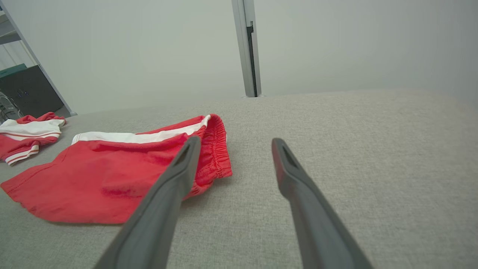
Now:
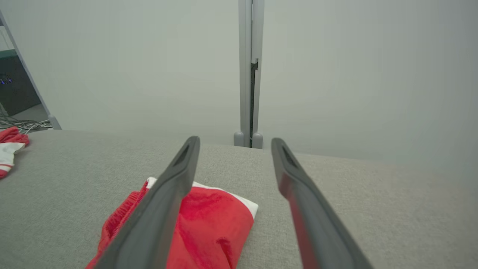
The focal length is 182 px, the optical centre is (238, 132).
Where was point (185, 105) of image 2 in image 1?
[192, 80]
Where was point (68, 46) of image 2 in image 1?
[79, 42]
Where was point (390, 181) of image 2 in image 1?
[377, 96]
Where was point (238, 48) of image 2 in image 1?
[232, 14]
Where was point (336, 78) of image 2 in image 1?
[326, 27]
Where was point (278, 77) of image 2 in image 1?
[273, 36]
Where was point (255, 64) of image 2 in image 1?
[250, 27]
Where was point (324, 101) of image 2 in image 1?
[318, 52]
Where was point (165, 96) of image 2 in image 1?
[173, 73]
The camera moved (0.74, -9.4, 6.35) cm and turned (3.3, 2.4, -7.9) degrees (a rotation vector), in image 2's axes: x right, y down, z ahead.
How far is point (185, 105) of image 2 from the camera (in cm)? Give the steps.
Same point in image 1: (192, 80)
Lens distortion: small
With the camera's turn undone = (192, 80) rotated by (-3.3, -2.4, 7.9) degrees = (191, 84)
Shift in y = 84 - 105 = -21 px
Pixels from centre = 84 - 132 = -48 px
Depth = (focal length × move down - pixels from centre × move ahead) / shift = (182 × (-9.4) - (-48) × 6.35) / (-21) = (-1710.8 - (-304.8)) / (-21) = -1406 / (-21) = 67.0 cm
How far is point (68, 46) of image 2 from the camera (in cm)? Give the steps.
Same point in image 1: (79, 42)
Lens distortion: too large to triangulate
Depth by eye ≈ 65.4 cm
